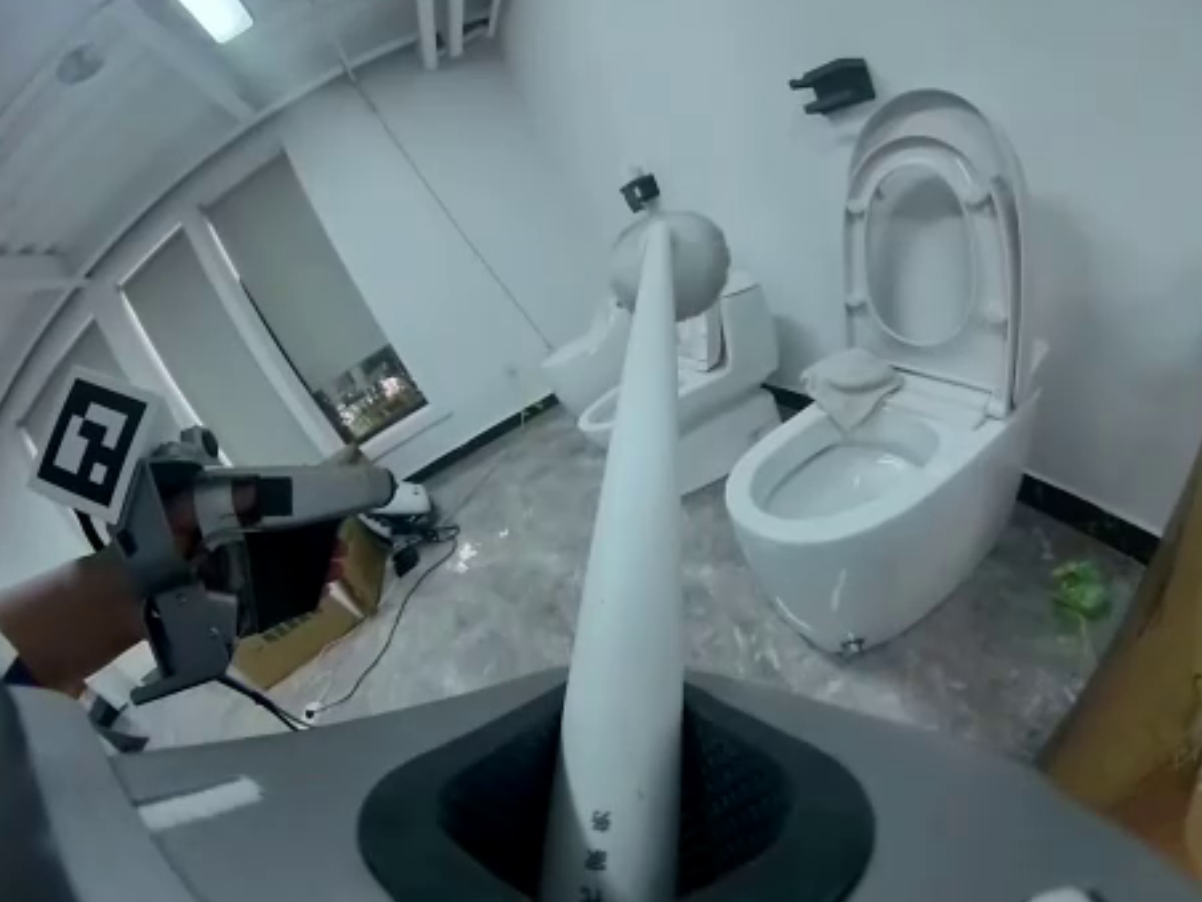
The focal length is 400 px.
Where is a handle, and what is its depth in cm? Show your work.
Location: (623, 570)
Edges: (573, 648), (679, 659)
Size in the image = √((679 − 573)² + (659 − 648)²) = 107 px
Physical size ≈ 2.3 cm
Depth = focal length × physical size / size in the image = 400 × 2.3 / 107 = 8.6 cm
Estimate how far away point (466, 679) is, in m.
1.118
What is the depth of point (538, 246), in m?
2.507
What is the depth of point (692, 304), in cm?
31.5
